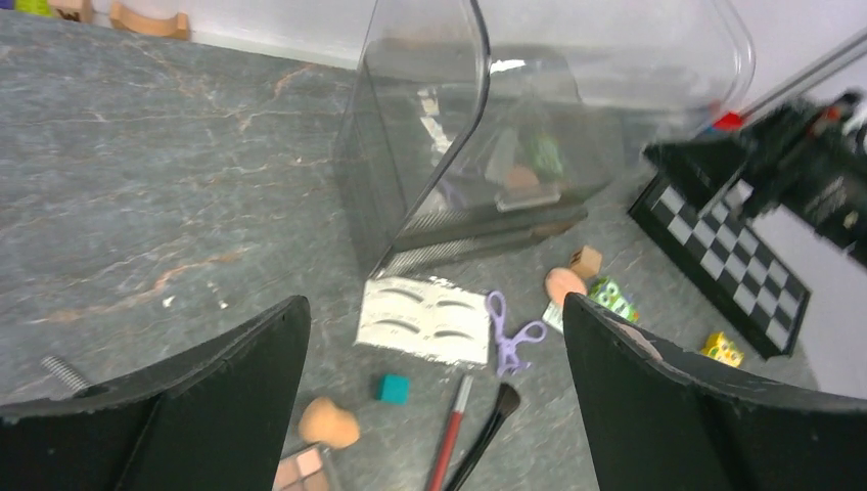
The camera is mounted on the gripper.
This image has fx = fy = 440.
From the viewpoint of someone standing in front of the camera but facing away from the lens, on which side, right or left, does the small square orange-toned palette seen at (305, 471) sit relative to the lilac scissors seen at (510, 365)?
left
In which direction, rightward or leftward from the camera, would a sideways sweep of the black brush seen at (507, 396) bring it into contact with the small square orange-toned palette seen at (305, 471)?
leftward
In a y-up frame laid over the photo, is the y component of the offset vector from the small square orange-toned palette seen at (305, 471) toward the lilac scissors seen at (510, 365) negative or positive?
positive
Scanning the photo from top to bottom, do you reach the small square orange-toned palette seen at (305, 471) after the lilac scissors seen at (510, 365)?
yes
